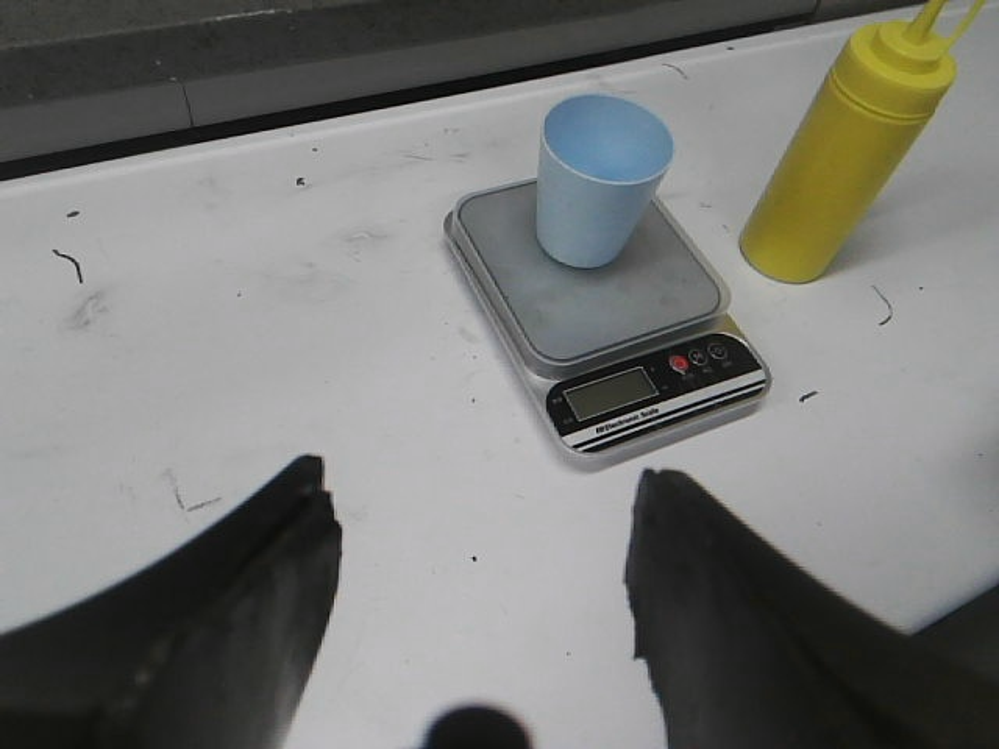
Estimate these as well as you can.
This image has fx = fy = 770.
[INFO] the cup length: 4 inches.
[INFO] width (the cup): 3 inches.
